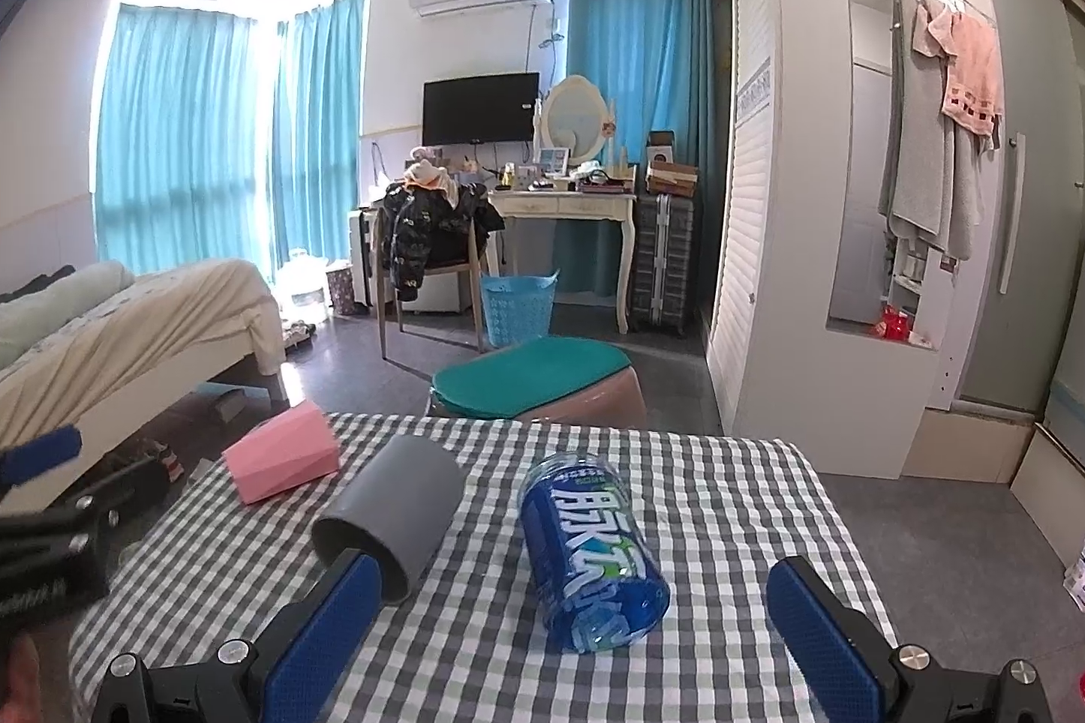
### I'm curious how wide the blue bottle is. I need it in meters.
0.062

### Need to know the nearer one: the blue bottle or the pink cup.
blue bottle

